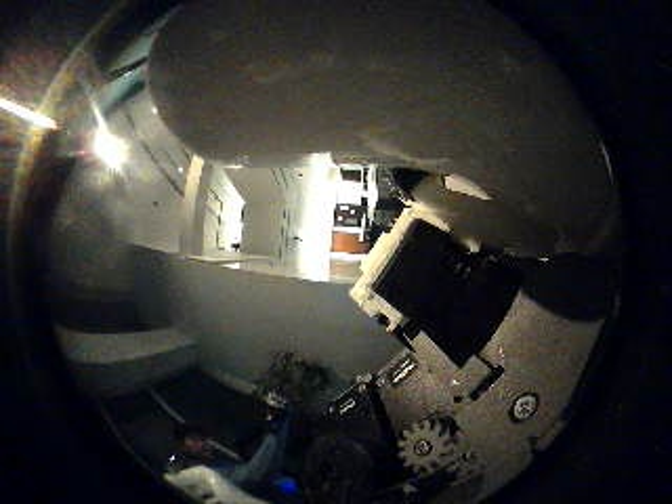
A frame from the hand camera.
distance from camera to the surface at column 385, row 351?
about 163 centimetres

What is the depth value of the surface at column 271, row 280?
about 180 centimetres

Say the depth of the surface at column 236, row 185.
about 339 centimetres

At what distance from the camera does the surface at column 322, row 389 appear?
about 163 centimetres

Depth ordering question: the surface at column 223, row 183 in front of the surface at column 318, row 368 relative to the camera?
no

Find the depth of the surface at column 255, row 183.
about 338 centimetres

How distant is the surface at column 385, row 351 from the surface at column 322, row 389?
about 98 centimetres

